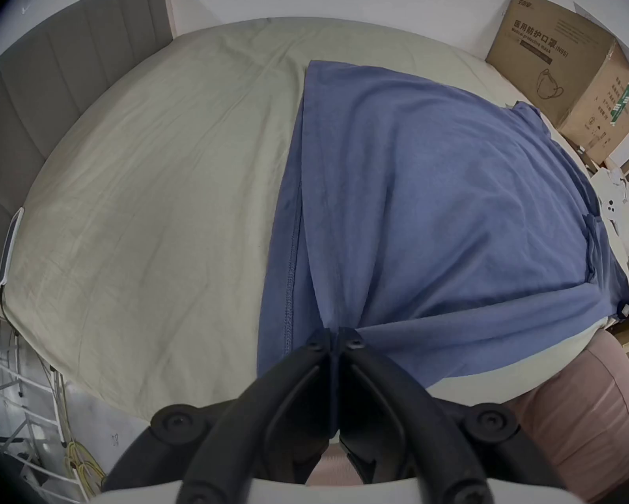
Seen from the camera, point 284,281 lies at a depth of 160mm.
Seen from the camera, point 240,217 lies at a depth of 174mm.
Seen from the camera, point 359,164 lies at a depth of 204mm.
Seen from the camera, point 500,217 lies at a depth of 184mm.
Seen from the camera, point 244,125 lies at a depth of 221mm.
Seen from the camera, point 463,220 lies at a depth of 183mm.
